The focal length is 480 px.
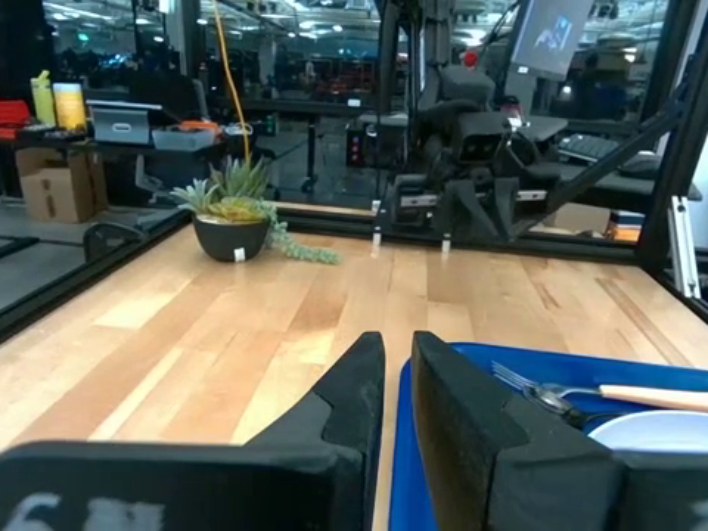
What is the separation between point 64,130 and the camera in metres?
2.000

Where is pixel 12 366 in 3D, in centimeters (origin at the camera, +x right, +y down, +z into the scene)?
(-29.3, 8.7, 40.3)

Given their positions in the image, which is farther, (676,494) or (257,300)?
(257,300)

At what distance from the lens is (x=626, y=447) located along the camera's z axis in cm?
31.7

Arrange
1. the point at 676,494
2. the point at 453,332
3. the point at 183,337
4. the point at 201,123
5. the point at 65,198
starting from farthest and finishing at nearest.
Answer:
the point at 65,198 → the point at 201,123 → the point at 453,332 → the point at 183,337 → the point at 676,494

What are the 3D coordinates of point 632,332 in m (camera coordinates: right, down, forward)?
(0.315, 0.076, 0.539)

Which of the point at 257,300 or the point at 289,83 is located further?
the point at 289,83

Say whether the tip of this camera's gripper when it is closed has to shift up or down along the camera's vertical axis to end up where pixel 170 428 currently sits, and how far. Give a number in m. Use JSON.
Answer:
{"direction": "down", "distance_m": 0.100}

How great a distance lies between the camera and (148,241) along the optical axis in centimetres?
67.5

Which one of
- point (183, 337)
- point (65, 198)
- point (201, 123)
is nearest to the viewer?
point (183, 337)

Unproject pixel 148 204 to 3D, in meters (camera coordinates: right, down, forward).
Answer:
(-1.458, -0.434, 3.365)

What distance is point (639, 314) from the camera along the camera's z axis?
0.587 m

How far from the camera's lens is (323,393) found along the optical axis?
0.240ft

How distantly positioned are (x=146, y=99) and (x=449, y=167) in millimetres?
2031

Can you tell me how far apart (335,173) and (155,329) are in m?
3.309

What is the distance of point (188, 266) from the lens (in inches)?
24.70

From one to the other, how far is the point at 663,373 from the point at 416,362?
1.395 ft

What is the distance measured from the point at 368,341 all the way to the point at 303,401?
0.096ft

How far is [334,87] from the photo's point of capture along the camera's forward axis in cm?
358.3

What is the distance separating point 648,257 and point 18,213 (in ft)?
12.584

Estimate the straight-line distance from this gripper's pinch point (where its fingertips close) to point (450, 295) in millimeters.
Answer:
505

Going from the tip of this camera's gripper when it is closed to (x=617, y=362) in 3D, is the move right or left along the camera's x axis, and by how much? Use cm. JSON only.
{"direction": "right", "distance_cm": 22.7}

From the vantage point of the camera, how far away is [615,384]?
16.61 inches

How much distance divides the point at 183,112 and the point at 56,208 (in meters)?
1.441

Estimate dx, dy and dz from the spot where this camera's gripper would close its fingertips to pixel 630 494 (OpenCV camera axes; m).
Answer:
(0.011, -0.003, -0.074)

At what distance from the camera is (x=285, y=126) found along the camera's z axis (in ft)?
11.768

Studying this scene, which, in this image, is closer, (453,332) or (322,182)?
(453,332)
